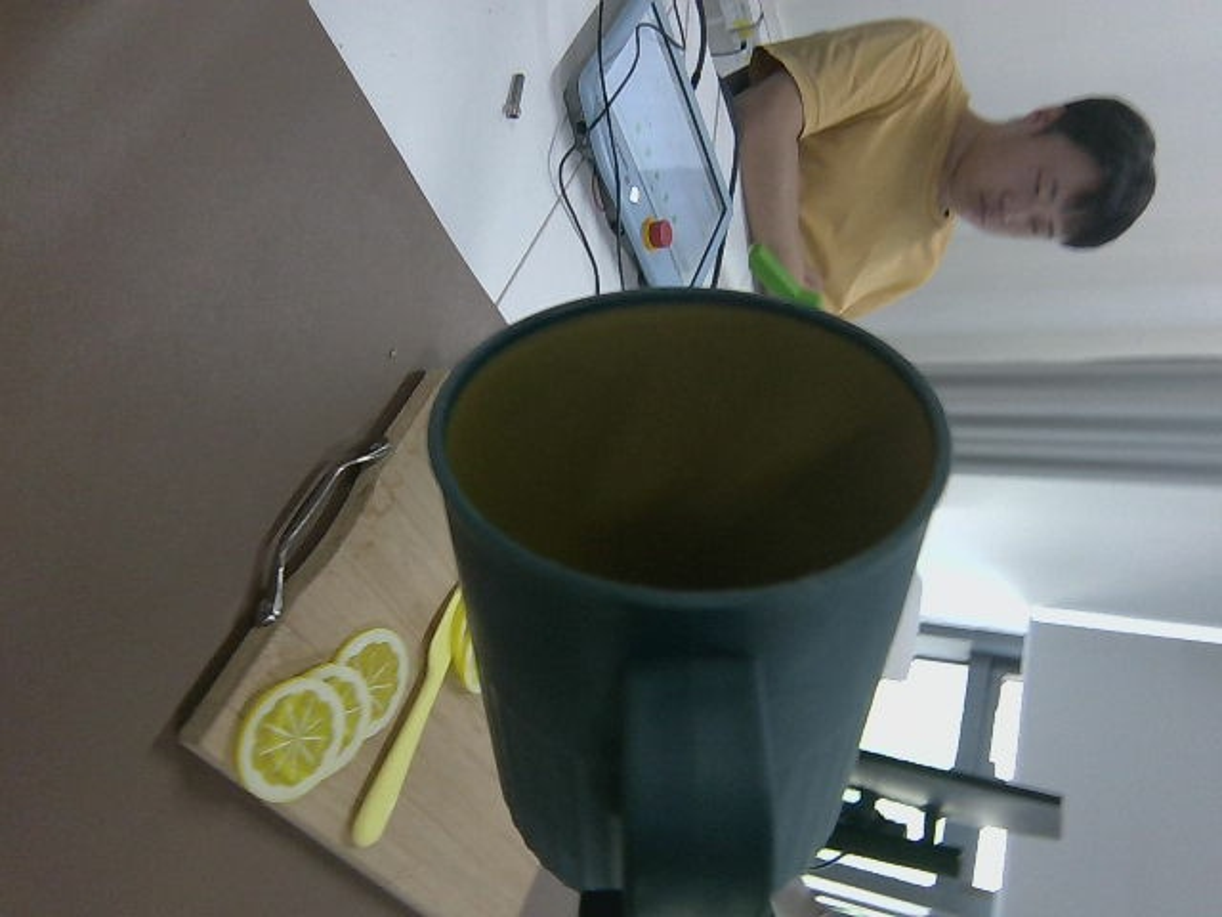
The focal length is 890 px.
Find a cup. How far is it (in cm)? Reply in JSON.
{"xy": [694, 478], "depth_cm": 17.7}
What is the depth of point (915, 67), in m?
1.282
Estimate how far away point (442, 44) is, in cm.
68.0
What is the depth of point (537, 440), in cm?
16.6
